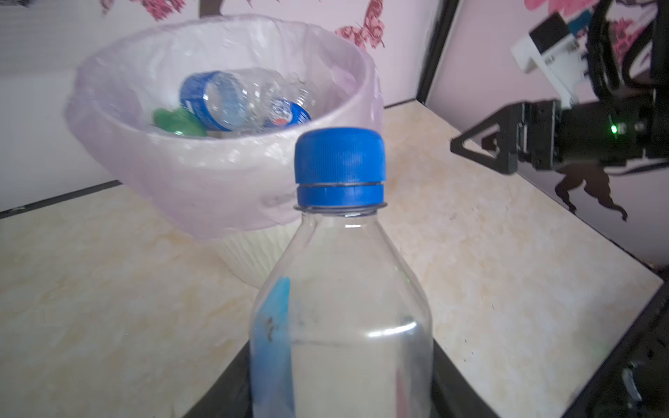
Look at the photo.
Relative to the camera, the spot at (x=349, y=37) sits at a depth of 25 inches.
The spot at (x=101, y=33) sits 16 inches from the camera.
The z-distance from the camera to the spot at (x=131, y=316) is 14 inches.
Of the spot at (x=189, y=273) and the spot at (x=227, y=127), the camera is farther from the spot at (x=189, y=273).
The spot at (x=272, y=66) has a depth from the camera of 14 inches.
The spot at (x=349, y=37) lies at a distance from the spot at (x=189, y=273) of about 25 inches.
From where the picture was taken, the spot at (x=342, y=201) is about 3 inches away.
